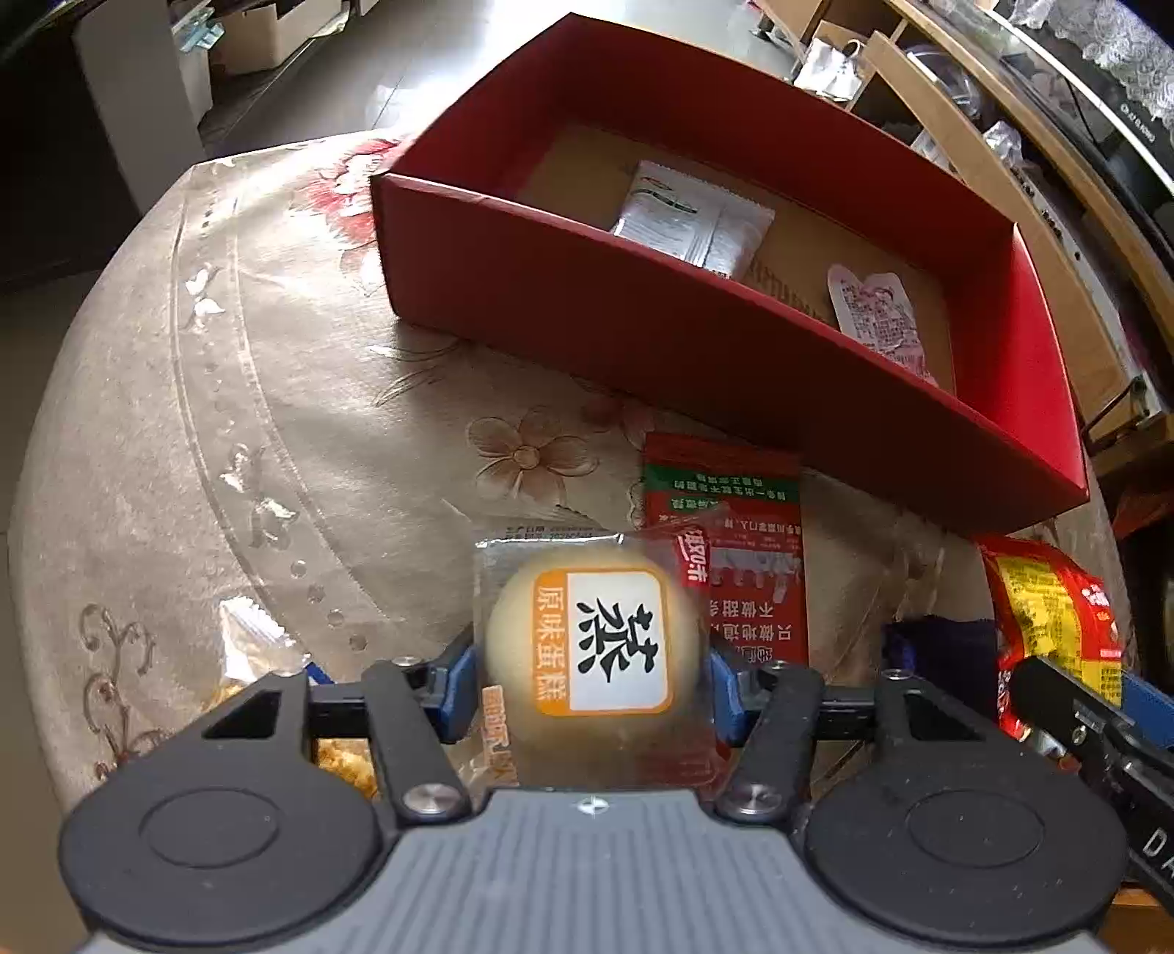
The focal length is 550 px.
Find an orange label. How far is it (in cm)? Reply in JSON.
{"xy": [601, 624], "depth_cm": 11.7}
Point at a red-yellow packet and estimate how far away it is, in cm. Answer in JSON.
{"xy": [1054, 610], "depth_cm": 12.8}
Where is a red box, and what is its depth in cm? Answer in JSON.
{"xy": [503, 273], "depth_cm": 14.7}
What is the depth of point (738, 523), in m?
0.18
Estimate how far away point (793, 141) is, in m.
0.22
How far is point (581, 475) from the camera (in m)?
0.18
